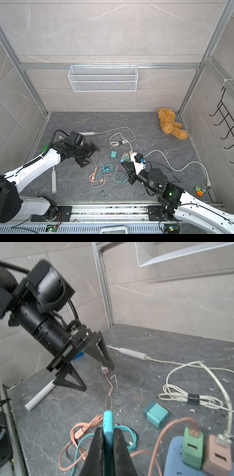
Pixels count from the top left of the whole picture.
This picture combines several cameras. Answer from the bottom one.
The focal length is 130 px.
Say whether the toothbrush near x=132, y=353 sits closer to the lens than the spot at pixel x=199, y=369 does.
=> no
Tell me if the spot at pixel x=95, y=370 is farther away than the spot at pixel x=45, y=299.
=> yes
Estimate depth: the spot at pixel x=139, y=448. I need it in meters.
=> around 0.285 metres
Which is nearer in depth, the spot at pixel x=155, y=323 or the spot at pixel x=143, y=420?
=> the spot at pixel x=143, y=420
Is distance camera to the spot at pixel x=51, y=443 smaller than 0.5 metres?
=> yes
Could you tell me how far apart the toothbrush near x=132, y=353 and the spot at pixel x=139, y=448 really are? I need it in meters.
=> around 0.328 metres
